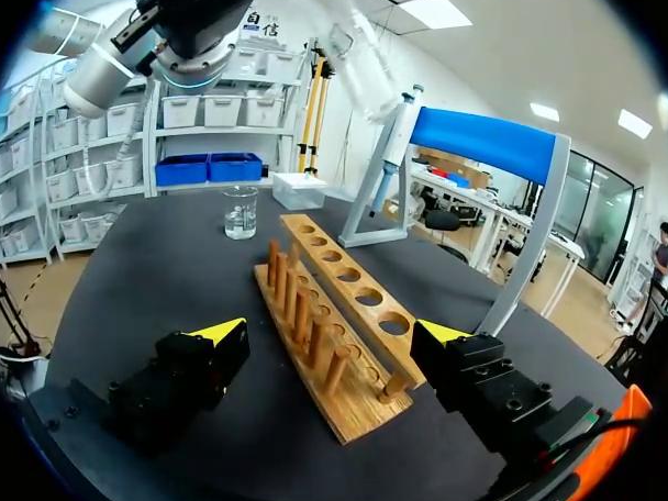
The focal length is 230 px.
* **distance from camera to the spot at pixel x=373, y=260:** 15.5 in
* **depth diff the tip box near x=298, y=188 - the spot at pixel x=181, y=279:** 10.3 in
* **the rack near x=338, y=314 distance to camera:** 9.7 in
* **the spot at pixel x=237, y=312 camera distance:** 9.5 in
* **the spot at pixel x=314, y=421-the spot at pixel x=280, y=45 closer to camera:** The spot at pixel x=314, y=421
